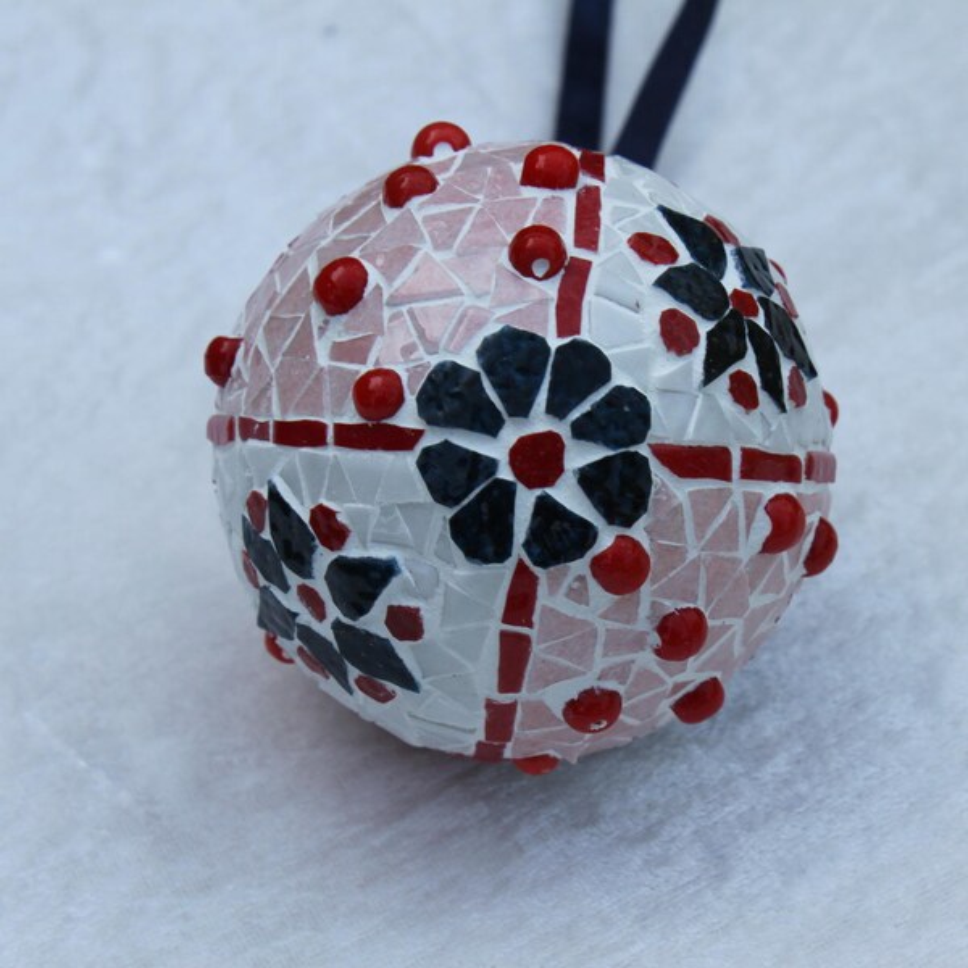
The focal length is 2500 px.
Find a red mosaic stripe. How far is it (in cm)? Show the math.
Position in the image: (312, 433)
Edges: (207, 428), (420, 439)
Span in pixels = sqrt((420 - 207)^2 + (439 - 428)^2) = 213 px
Actual span: about 2.9 cm
Depth = focal length * actual span / span in pixels = 2500 * 2.9 / 213 = 34.0 cm
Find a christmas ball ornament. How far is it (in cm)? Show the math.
Position in the image: (520, 452)
Edges: (292, 244), (747, 655)
Span in pixels = sqrt((747 - 292)^2 + (655 - 244)^2) = 613 px
Actual span: about 8.2 cm
Depth = focal length * actual span / span in pixels = 2500 * 8.2 / 613 = 33.4 cm
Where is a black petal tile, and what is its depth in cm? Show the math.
Position in the image: (291, 534)
Edges: (270, 481), (307, 576)
Span in pixels = sqrt((307 - 270)^2 + (576 - 481)^2) = 102 px
Actual span: about 1.4 cm
Depth = focal length * actual span / span in pixels = 2500 * 1.4 / 102 = 34.3 cm
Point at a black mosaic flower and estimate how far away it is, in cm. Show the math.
Position in the image: (533, 452)
Edges: (452, 362), (597, 536)
Span in pixels = sqrt((597 - 452)^2 + (536 - 362)^2) = 226 px
Actual span: about 2.9 cm
Depth = focal length * actual span / span in pixels = 2500 * 2.9 / 226 = 32.1 cm
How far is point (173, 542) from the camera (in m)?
0.42
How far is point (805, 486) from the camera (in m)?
0.35
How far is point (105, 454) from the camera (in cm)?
43.6
